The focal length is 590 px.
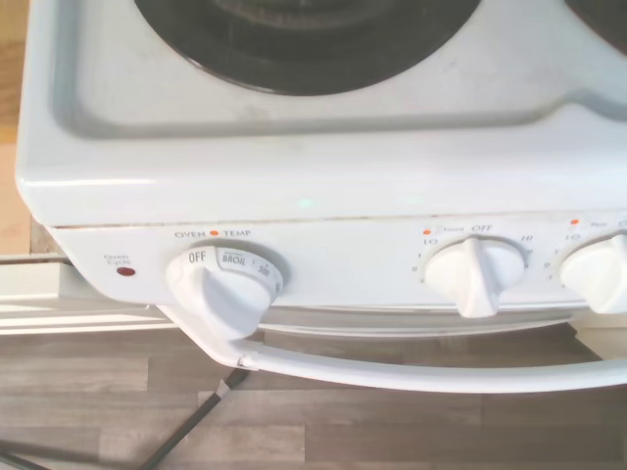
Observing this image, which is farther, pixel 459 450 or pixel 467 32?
pixel 459 450

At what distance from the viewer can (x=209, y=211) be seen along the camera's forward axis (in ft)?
0.90

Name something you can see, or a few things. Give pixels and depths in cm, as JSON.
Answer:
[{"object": "oven-door handle", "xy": [392, 370], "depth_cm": 39.1}, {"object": "oven knob", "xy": [223, 284], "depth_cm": 30.0}, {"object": "red light", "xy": [123, 269], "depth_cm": 32.0}, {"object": "burner knob", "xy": [477, 275], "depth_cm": 28.7}]

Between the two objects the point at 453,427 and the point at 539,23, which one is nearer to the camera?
the point at 539,23

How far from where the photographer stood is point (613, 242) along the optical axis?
289 mm

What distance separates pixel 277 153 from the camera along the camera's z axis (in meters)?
0.26

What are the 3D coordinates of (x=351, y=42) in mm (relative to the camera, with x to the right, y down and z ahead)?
(14, -92, 277)

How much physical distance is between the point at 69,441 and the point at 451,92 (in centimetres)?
128.3

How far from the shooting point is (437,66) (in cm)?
27.6

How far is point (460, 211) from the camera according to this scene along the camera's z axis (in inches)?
10.81

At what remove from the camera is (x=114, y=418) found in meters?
1.29

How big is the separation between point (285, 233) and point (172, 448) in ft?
3.60

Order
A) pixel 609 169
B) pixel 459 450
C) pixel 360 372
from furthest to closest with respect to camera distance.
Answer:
1. pixel 459 450
2. pixel 360 372
3. pixel 609 169

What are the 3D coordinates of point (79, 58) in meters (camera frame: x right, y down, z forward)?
(-0.113, -0.084, 0.276)

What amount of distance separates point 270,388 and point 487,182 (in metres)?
1.08

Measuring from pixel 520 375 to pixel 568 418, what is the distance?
0.99 m

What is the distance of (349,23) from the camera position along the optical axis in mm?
277

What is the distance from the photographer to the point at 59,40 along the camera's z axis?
0.27 metres
